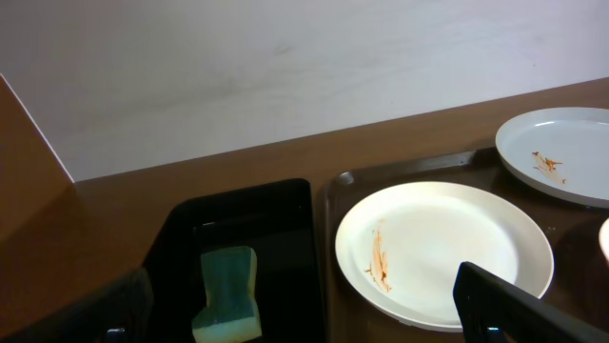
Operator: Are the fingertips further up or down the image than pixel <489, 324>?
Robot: up
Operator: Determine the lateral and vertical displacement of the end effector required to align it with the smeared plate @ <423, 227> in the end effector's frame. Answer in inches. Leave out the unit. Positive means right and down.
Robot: (+5.1, +5.2)
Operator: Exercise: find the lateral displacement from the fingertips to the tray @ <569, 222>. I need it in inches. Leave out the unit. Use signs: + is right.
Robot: +10.4
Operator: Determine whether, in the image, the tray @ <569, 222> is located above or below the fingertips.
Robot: above
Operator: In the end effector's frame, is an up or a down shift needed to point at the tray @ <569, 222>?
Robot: down
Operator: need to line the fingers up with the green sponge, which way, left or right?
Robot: left
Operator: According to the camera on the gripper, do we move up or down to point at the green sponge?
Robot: down
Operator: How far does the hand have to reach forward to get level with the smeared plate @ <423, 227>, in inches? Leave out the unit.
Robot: 8.2
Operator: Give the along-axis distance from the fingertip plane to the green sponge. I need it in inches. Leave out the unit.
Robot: 3.9
